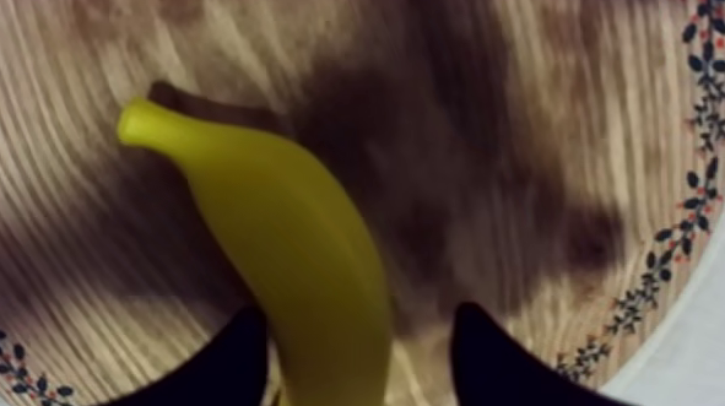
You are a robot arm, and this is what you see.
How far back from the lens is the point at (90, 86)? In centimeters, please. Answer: 10.9 centimeters.
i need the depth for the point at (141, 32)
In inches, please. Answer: 4.2 inches.
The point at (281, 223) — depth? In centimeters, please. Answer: 10.3 centimeters.
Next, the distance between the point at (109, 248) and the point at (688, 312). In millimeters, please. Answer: 227 millimeters.
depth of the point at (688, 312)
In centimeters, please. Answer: 17.2 centimeters.
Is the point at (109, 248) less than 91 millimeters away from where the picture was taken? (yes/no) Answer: No.
